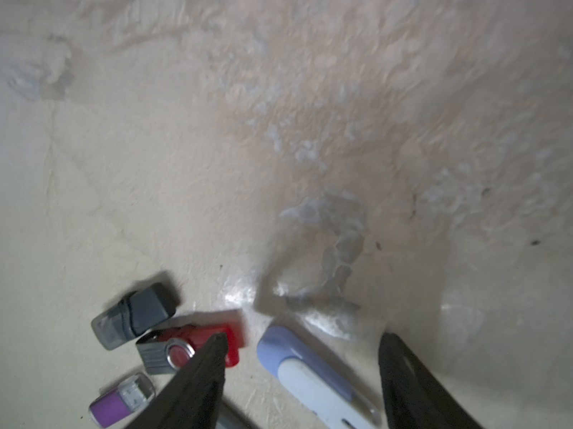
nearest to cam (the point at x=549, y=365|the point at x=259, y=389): point at x=549, y=365
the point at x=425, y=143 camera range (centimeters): 7.8
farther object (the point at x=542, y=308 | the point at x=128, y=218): point at x=128, y=218
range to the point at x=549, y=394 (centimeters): 8.0
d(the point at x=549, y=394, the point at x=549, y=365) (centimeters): 1.1
